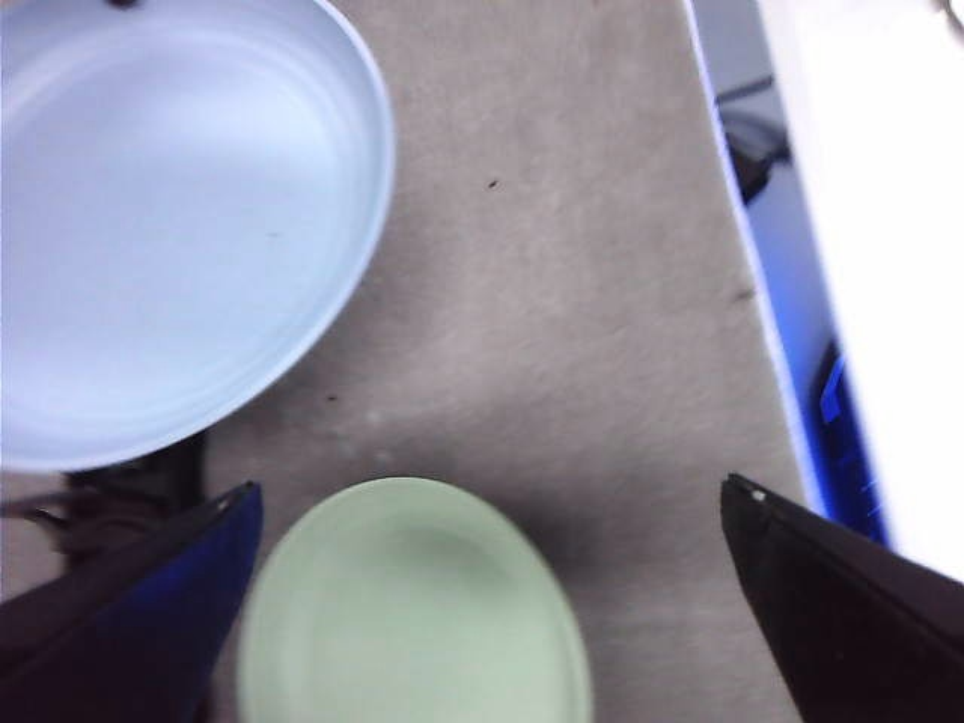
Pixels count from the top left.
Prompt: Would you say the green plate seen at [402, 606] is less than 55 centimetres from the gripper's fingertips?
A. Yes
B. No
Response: A

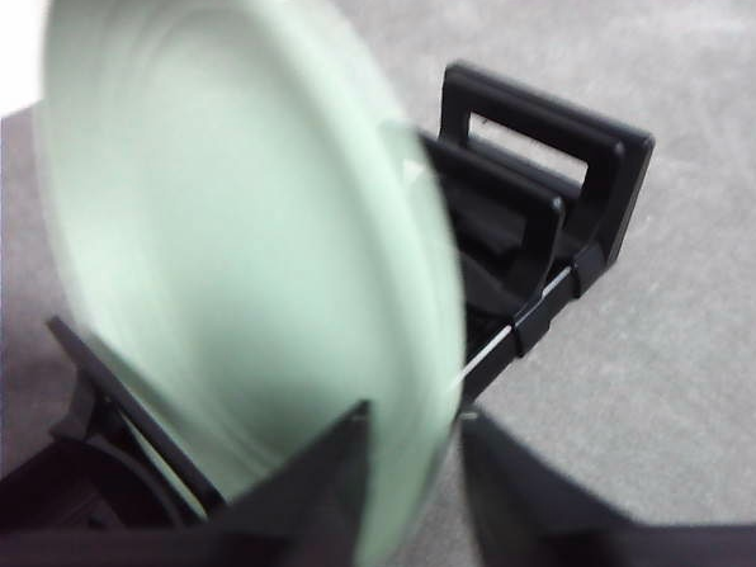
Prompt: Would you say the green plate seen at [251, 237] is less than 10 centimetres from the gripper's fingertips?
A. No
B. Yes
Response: B

